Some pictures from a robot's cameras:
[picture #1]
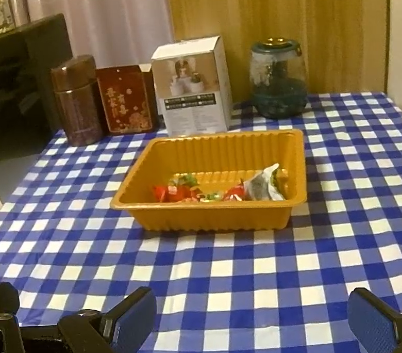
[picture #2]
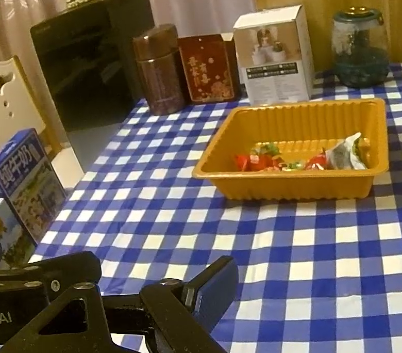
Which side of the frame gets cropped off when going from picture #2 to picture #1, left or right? left
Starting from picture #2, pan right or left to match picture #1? right
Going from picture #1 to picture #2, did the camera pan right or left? left
